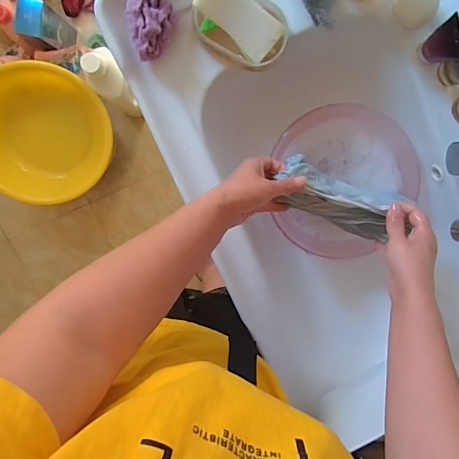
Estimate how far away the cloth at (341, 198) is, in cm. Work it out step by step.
Edges: (274, 176), (386, 223)
Actual size ≈ 16.7 cm
Size in the image = √((386 − 274)² + (223 − 176)²) = 121 px
Focal length ≈ 370 px
Depth = focal length × actual size / size in the image = 370 × 16.7 / 121 = 51.1 cm
